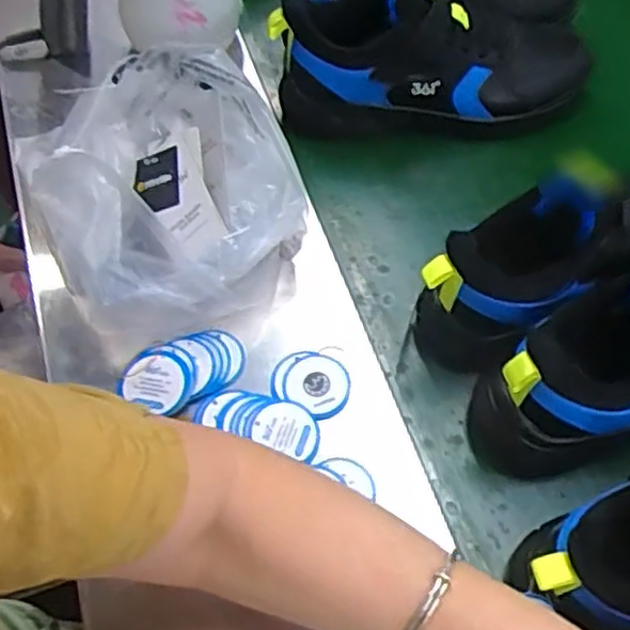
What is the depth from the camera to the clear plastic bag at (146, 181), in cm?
58.4
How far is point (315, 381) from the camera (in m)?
0.541
